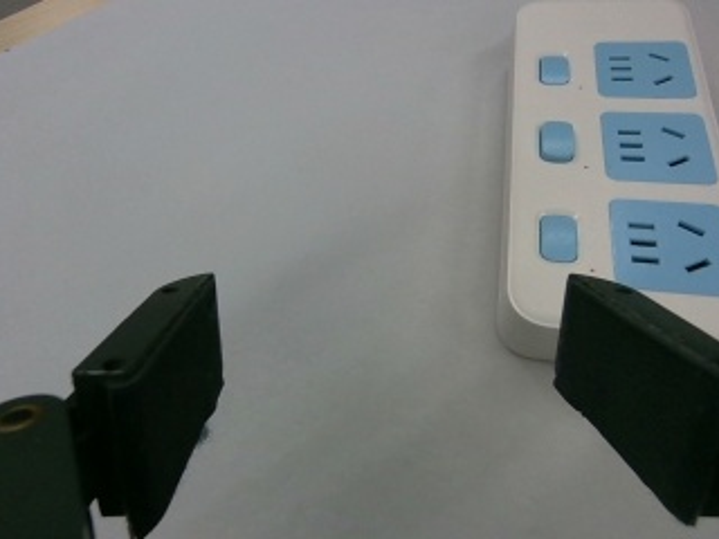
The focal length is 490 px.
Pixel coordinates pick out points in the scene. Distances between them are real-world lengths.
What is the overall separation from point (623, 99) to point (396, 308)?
12.0 cm

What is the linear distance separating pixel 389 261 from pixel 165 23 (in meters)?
0.241

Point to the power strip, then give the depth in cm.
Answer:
(621,169), 17.4 cm

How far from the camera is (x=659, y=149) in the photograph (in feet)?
0.577

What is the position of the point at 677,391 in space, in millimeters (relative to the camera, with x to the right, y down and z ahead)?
(46, 18, 71)

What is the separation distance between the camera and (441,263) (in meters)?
0.195

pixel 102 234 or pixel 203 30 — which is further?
pixel 203 30

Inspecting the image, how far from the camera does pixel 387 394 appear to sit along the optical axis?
170mm

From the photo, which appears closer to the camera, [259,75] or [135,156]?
[135,156]

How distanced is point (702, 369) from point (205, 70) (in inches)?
11.26

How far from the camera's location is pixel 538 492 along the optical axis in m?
0.149

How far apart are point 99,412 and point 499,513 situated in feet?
0.413

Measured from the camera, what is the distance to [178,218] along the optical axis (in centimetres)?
22.4

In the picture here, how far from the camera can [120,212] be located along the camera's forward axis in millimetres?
231

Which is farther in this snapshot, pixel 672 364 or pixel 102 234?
pixel 102 234

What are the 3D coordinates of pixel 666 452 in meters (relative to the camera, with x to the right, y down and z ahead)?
(0.046, 0.027, 0.073)

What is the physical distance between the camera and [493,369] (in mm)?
170

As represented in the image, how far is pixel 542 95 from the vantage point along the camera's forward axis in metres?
0.199
